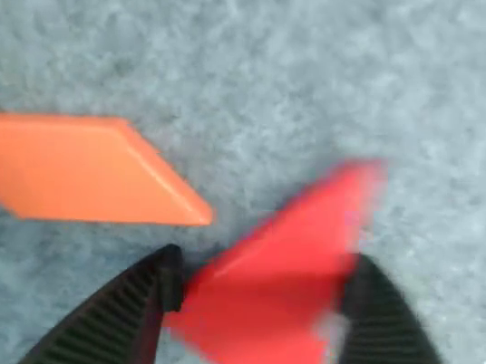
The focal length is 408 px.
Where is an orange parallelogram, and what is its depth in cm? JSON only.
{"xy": [59, 169], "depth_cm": 9.9}
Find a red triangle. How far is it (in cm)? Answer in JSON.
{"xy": [300, 236], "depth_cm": 10.4}
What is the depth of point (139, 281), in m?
0.10
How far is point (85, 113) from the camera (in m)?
0.10
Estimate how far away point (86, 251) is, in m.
0.12
